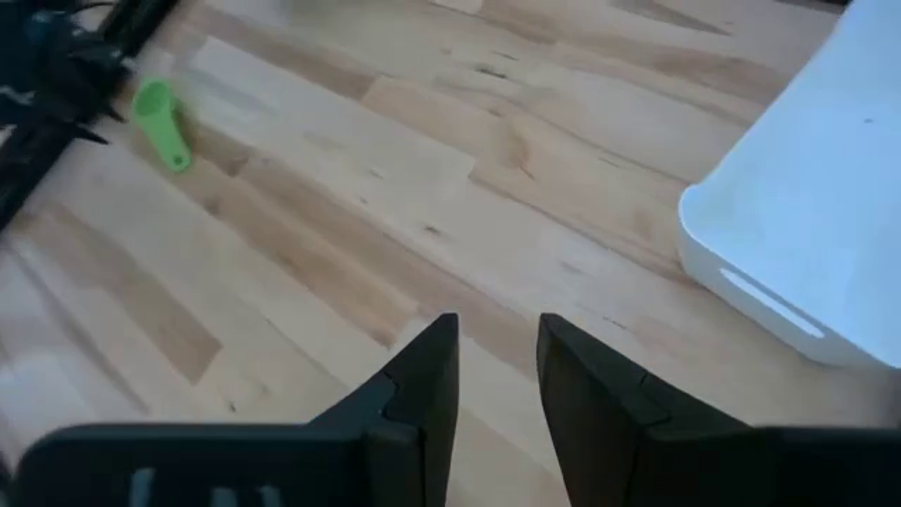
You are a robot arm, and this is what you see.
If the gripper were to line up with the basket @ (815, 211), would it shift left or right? right
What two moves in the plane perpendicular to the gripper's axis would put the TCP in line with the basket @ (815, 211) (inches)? 9.0 inches to the right; 0.9 inches down
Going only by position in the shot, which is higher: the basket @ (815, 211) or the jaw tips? the basket @ (815, 211)
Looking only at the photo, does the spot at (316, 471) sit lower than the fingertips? yes
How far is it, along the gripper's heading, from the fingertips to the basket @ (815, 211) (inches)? approximately 7.7 inches
